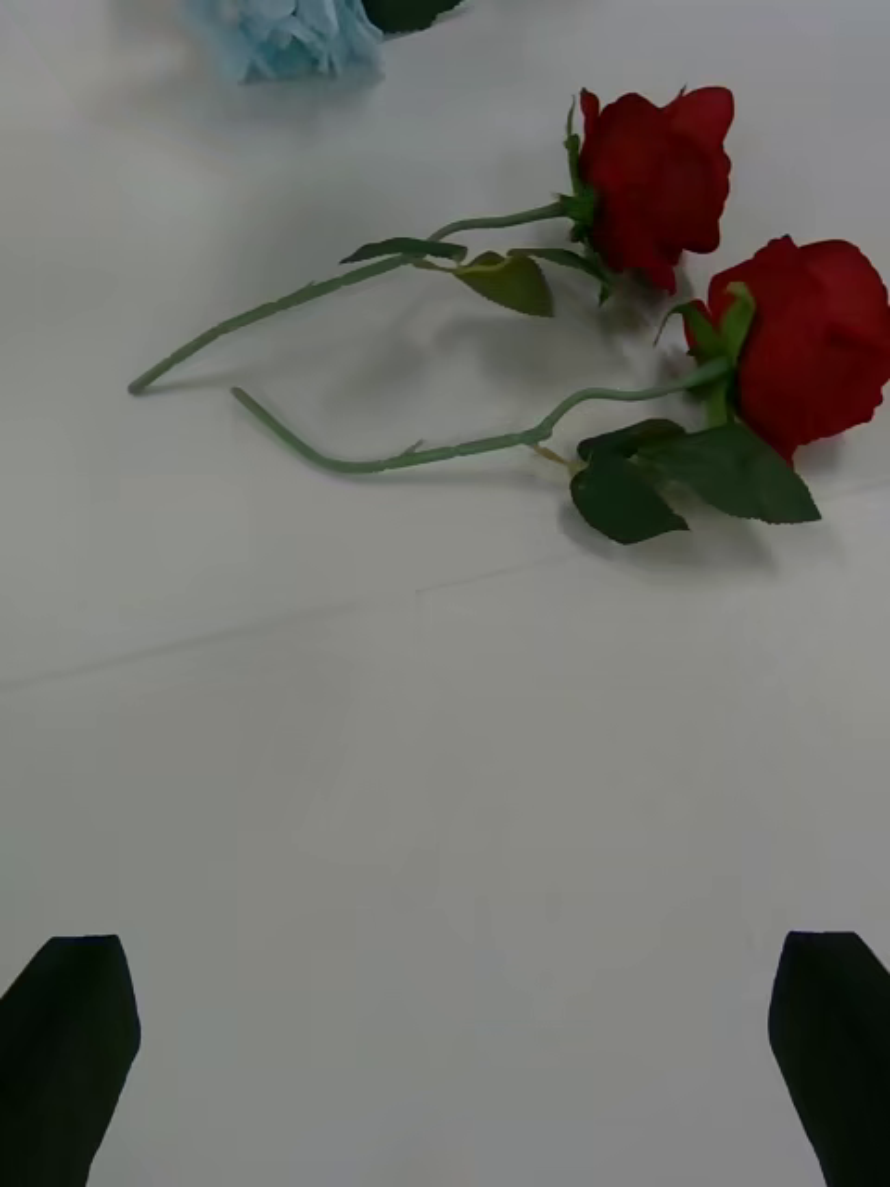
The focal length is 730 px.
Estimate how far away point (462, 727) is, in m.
0.299
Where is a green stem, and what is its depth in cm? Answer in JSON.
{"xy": [314, 290], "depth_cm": 38.5}
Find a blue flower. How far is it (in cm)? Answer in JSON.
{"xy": [245, 39], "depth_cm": 42.4}
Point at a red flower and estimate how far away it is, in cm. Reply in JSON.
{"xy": [657, 188], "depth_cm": 31.0}
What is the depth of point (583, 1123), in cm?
24.8
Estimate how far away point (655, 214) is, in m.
0.314
